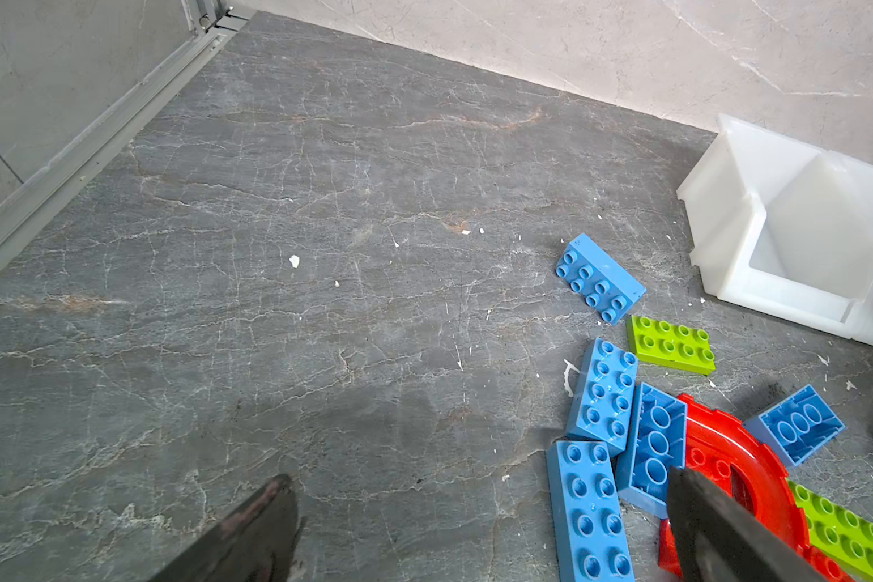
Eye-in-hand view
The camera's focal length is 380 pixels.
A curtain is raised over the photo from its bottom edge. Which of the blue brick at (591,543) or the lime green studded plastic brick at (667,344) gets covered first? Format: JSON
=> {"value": "the blue brick"}
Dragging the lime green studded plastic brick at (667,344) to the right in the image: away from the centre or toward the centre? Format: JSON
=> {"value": "away from the centre"}
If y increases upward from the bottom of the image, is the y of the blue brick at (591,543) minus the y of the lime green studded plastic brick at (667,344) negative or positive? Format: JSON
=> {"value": "negative"}
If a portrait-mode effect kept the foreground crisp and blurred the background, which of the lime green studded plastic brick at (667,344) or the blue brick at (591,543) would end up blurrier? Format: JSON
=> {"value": "the lime green studded plastic brick"}
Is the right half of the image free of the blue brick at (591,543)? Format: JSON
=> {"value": "no"}
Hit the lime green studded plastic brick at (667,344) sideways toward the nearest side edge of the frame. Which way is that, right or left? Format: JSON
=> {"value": "right"}
